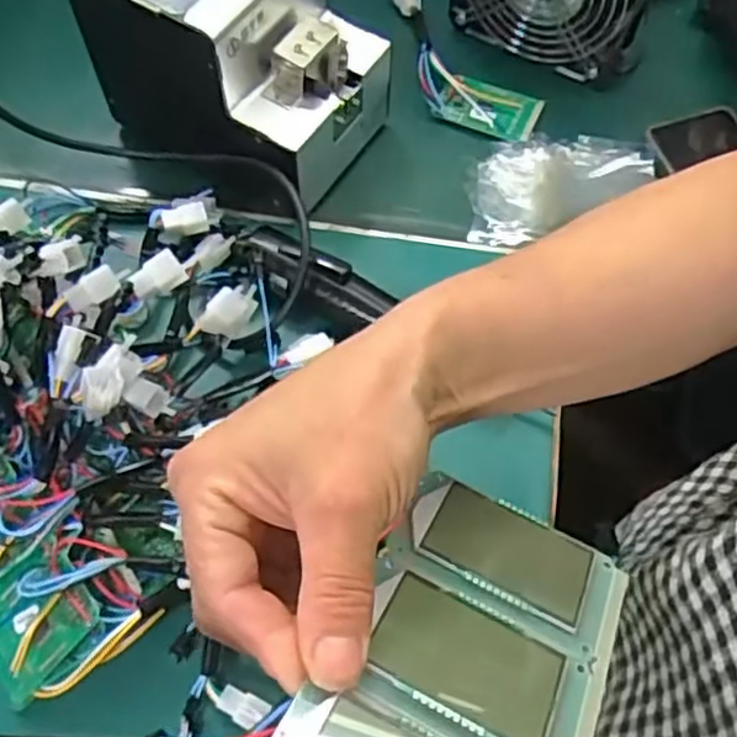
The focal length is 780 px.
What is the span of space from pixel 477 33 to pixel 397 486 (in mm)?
559

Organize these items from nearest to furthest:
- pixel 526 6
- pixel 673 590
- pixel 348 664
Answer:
pixel 348 664 < pixel 673 590 < pixel 526 6

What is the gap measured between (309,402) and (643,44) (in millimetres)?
572

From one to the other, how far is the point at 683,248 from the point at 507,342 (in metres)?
0.08

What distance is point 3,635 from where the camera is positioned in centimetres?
43.2

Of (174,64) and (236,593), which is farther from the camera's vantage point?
(174,64)

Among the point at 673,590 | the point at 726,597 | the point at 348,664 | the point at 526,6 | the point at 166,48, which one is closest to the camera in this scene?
the point at 348,664

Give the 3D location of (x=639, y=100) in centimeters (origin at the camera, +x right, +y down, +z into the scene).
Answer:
(21.6, -21.4, 63.3)

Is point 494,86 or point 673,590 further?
point 494,86

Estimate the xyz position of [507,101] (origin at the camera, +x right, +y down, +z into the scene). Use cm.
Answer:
(11.2, -21.5, 64.0)

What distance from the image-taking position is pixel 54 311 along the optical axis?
44.5 centimetres

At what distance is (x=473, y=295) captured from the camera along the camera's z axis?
0.856ft

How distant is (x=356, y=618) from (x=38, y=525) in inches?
10.94

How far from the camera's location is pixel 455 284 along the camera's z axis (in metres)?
0.27

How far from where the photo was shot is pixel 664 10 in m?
0.71

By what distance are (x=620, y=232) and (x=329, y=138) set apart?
324 millimetres

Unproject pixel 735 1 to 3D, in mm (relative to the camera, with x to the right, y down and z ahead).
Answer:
(299, -298, 648)

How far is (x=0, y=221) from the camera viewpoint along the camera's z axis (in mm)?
509

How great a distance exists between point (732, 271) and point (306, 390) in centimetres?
17.4

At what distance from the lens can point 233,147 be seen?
1.817 ft

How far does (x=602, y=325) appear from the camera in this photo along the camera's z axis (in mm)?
275

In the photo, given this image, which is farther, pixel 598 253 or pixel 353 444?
pixel 598 253

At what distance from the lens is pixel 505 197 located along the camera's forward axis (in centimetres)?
59.7
